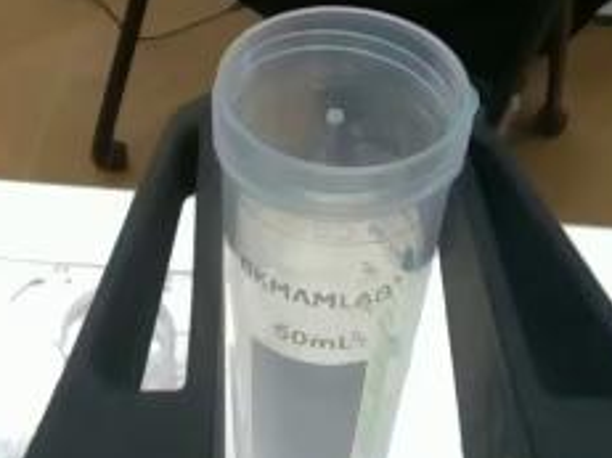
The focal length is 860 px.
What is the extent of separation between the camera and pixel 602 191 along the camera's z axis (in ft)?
4.630

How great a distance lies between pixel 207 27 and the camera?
5.310 feet

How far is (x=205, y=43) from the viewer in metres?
1.588

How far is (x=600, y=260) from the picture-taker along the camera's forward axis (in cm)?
40.1

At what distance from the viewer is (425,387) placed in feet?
1.164

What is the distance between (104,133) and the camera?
1314 mm

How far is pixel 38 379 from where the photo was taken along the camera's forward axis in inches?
13.00

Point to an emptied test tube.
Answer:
(327, 300)

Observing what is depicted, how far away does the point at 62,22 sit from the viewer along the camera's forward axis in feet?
5.273
